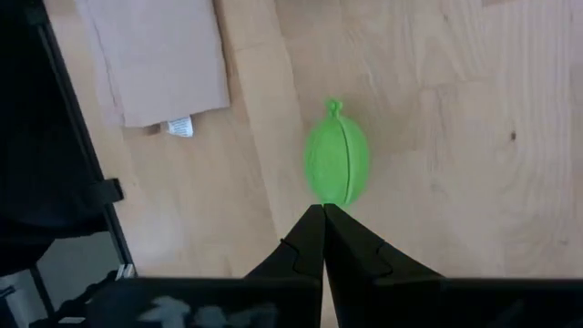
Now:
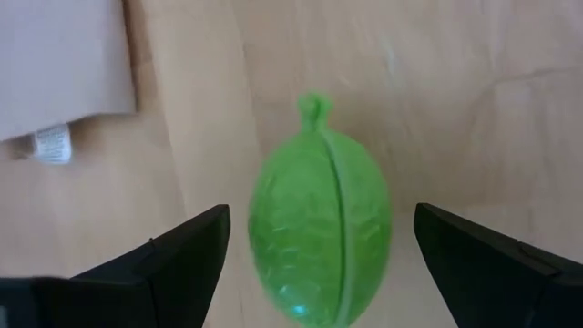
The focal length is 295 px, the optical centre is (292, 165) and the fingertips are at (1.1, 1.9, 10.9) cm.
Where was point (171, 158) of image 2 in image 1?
[250, 130]
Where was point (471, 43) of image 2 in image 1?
[408, 69]
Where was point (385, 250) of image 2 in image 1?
[368, 172]
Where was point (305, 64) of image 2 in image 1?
[326, 77]
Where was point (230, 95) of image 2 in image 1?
[285, 95]
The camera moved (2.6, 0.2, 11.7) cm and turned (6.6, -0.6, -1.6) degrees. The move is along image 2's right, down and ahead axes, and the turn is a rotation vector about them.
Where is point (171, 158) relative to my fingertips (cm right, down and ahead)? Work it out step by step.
Same point in image 1: (250, 130)
Lens distortion: small
Corrected for the turn = (250, 130) rotated by (-6.6, 0.6, 1.6) degrees = (254, 163)
Parallax in x = 254 - 171 = 83 px
Pixels from centre = 254 - 292 = -38 px
Depth = (focal length * move right - pixels from centre * move ahead) / parallax = (295 * 2.6 - (-38) * 11.7) / 83 = (767 - (-444.6)) / 83 = 1211.6 / 83 = 14.6 cm
Right of the camera = (x - centre x) * depth / focal length = (171 - 292) * 14.6 / 295 = -6.0 cm
Down from the camera = (y - centre y) * depth / focal length = (158 - 165) * 14.6 / 295 = -0.3 cm
Offset = (right, down, depth) - fingertips = (-6.0, -0.3, 14.6) - (1.1, 1.9, 10.9) = (-7.1, -2.2, 3.7) cm
Would closing now pinch that exact spot? no
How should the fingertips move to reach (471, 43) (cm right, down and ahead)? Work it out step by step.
Same point in image 1: (408, 69)
Lens distortion: small
Corrected for the turn = (408, 69) rotated by (-6.6, 0.6, 1.6) degrees = (410, 108)
Parallax in y = 108 - 43 = 65 px
Pixels from centre = 108 - 165 = -57 px
Depth = (focal length * move down - pixels from centre * move ahead) / parallax = (295 * 0.2 - (-57) * 11.7) / 65 = (59 - (-666.9)) / 65 = 725.9 / 65 = 11.2 cm
Right of the camera = (x - centre x) * depth / focal length = (471 - 292) * 11.2 / 295 = 6.8 cm
Down from the camera = (y - centre y) * depth / focal length = (43 - 165) * 11.2 / 295 = -4.6 cm
Offset = (right, down, depth) - fingertips = (6.8, -4.6, 11.2) - (1.1, 1.9, 10.9) = (5.7, -6.5, 0.3) cm
Would closing now pinch that exact spot? no
